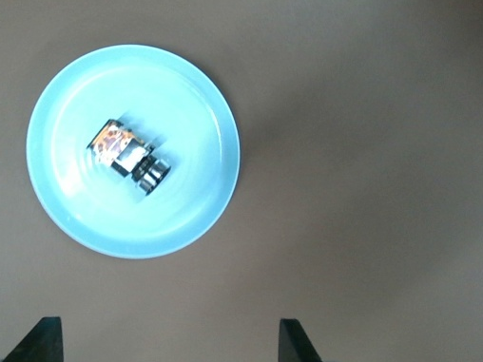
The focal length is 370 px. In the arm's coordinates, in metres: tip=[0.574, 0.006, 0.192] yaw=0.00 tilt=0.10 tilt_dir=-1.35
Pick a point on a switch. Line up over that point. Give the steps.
Switch: pixel (128, 152)
Going straight down, the gripper lands at: (177, 230)
Error right in the picture ≈ -0.039 m
Error up in the picture ≈ 0.075 m
Picture right, in the arm's axes = (cos(yaw), sin(yaw)) = (cos(0.00), sin(0.00)) = (1.000, 0.000)
Picture up, in the arm's axes = (-sin(yaw), cos(yaw)) = (0.000, 1.000)
Move = error right · picture right + error up · picture up = -0.039 · (1.000, 0.000) + 0.075 · (0.000, 1.000) = (-0.039, 0.075) m
Target = tip + move = (0.574, 0.006) + (-0.039, 0.075) = (0.535, 0.081) m
Length of the move = √((-0.039)² + 0.075²) = 0.085 m
Lined up to begin with (within 0.02 m)? 0.085 ≥ 0.02, so no
